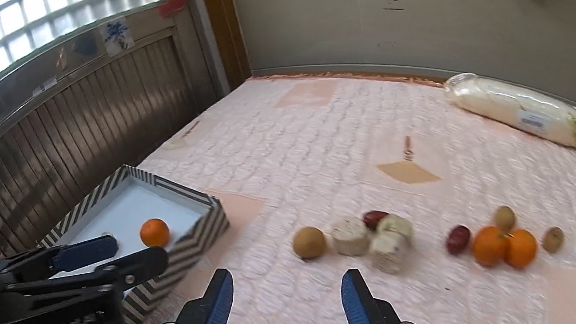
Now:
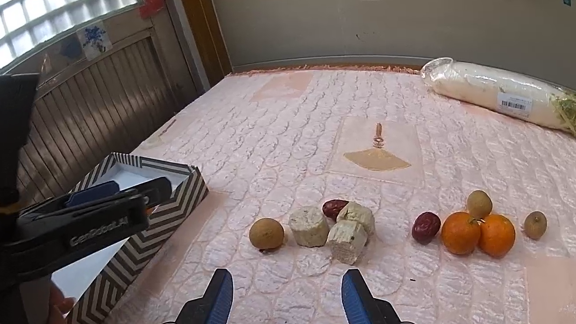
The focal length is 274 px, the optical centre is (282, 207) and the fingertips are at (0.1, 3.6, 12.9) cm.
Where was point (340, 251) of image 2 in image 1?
[381, 261]
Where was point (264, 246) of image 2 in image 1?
[307, 254]
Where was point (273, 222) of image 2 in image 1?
[316, 231]
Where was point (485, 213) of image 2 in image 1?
[509, 227]
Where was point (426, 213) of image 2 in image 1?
[458, 226]
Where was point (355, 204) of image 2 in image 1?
[395, 216]
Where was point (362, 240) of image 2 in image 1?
[403, 251]
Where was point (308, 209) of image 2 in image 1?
[349, 219]
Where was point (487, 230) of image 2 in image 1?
[513, 244]
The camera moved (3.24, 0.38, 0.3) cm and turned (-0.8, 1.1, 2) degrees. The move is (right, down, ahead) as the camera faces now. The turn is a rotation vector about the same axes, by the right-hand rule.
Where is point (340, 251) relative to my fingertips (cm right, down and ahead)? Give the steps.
Same point in image 1: (381, 261)
Lens distortion: too large to triangulate
Estimated depth: about 20.1 cm
Right of the camera: about 4.4 cm
Down from the camera: about 3.4 cm
Offset = (right, down, depth) - fingertips = (4.4, 3.4, 20.1) - (0.1, 3.6, 12.9) = (4.3, -0.2, 7.2) cm
Between the fingers? no
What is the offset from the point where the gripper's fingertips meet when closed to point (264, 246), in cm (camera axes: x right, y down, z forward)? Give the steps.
Same point in image 1: (307, 254)
Lens distortion: small
Corrected for the turn = (307, 254) rotated by (0.8, -1.1, -2) degrees = (303, 249)
Parallax in x = 303 - 264 = 39 px
Pixels from centre = 303 - 282 = 21 px
Depth = (focal length * move right - pixels from centre * move ahead) / parallax = (274 * 3.24 - 21 * 0.3) / 39 = (887.76 - 6.3) / 39 = 881.46 / 39 = 22.6 cm
Right of the camera = (x - centre x) * depth / focal length = (264 - 282) * 22.6 / 274 = -1.5 cm
Down from the camera = (y - centre y) * depth / focal length = (246 - 207) * 22.6 / 274 = 3.2 cm
Offset = (right, down, depth) - fingertips = (-1.5, 3.2, 22.6) - (0.1, 3.6, 12.9) = (-1.6, -0.4, 9.7) cm
Between the fingers? no
